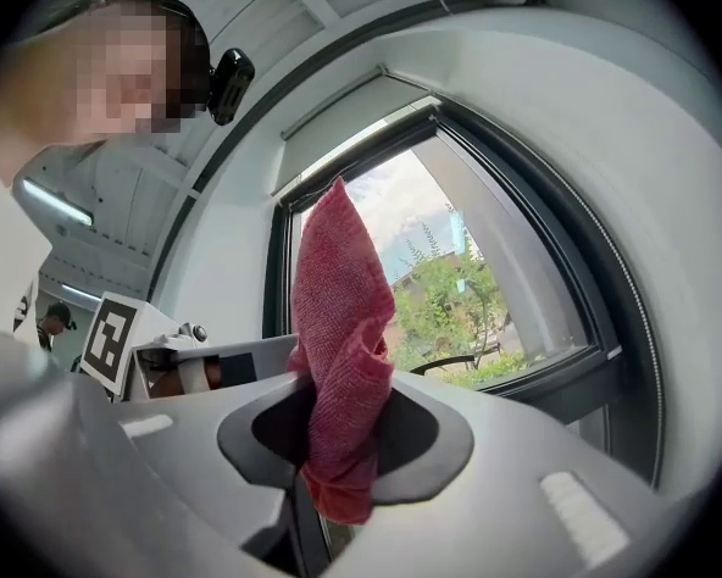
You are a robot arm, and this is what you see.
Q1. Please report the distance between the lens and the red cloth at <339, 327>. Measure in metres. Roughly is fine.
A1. approximately 0.08 metres

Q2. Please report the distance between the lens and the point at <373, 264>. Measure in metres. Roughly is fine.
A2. approximately 0.08 metres

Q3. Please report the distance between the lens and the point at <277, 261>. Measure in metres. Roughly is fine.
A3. approximately 0.58 metres

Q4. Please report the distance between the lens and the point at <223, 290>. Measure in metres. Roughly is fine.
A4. approximately 0.41 metres

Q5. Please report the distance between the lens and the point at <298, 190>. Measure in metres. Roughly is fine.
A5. approximately 0.65 metres

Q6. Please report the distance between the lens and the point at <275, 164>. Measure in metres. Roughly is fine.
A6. approximately 0.76 metres

